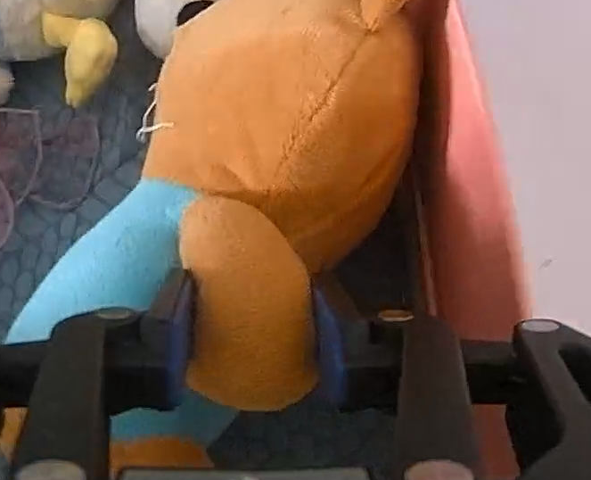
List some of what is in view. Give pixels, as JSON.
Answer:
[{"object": "pink box", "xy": [424, 24]}, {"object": "blue shirt", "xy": [106, 259]}]

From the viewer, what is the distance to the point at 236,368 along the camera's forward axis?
0.421 ft

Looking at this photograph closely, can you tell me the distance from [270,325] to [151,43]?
0.21 meters

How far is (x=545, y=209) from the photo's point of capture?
0.28 metres

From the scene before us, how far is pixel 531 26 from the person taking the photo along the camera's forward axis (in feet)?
1.07

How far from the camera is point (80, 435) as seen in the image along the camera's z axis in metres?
0.07

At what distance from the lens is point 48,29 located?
27.7 centimetres

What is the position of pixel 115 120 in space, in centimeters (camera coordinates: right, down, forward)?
(-8.8, -5.7, 30.9)

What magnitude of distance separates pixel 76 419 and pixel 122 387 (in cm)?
2.4

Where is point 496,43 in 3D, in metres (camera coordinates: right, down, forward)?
(0.106, -0.099, 0.320)

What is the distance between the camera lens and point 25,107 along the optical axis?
0.31 meters

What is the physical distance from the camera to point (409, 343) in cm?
9.5

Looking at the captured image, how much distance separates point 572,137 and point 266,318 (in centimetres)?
22.7

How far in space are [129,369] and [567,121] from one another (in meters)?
0.27

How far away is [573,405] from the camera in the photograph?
7.3 cm
